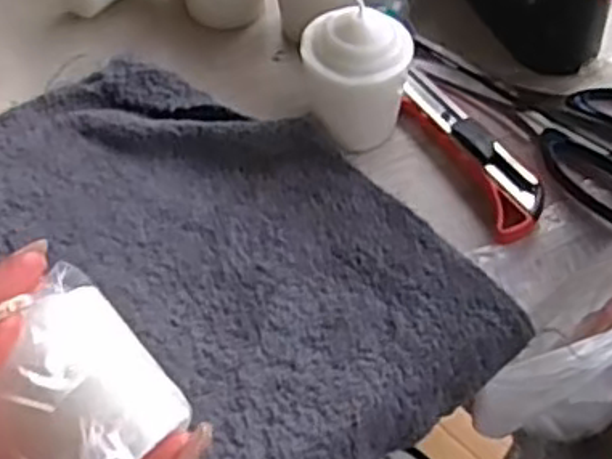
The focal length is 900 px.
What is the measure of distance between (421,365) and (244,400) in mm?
80

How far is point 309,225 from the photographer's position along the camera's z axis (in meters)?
0.46

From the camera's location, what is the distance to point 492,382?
446 mm

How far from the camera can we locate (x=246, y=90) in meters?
0.52

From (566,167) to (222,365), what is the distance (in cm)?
20.9

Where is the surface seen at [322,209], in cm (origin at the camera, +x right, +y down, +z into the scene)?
(1.0, -1.1, 46.7)

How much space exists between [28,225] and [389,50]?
0.650 feet

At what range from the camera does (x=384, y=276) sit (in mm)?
445

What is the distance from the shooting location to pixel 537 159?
48.4cm

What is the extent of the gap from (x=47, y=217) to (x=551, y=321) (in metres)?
0.26

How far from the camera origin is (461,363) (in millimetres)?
425

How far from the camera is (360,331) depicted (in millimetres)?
429

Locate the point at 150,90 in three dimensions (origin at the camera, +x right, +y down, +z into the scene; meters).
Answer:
(-0.084, -0.079, 0.507)

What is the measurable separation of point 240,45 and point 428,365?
23.6 cm

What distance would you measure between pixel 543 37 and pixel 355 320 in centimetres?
21.0

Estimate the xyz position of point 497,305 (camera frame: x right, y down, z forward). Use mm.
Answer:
(94, 36, 435)

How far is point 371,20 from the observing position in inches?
17.85

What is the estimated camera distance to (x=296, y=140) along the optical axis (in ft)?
1.58
